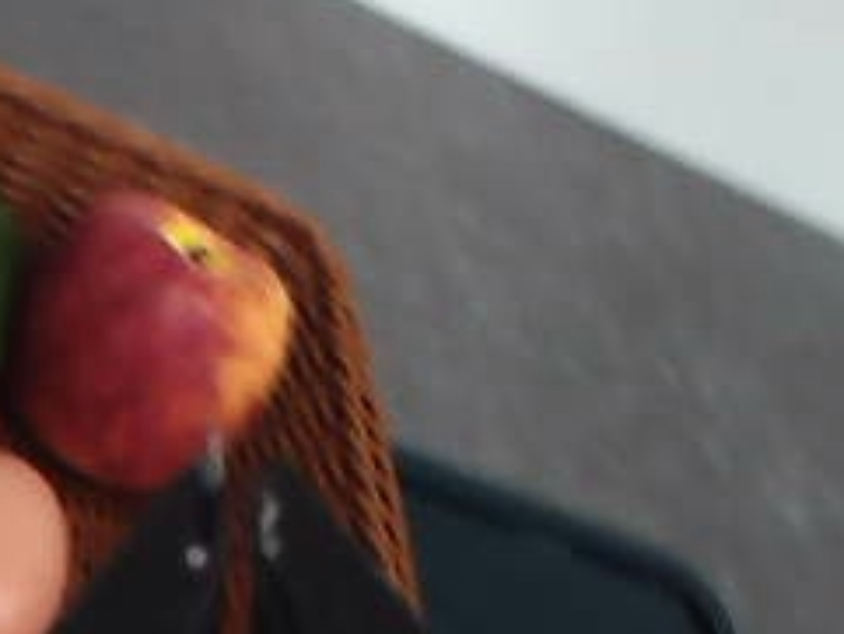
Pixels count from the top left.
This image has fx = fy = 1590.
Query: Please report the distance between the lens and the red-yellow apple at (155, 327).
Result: Roughly 39.2 cm
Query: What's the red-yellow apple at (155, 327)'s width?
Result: Roughly 6.5 cm
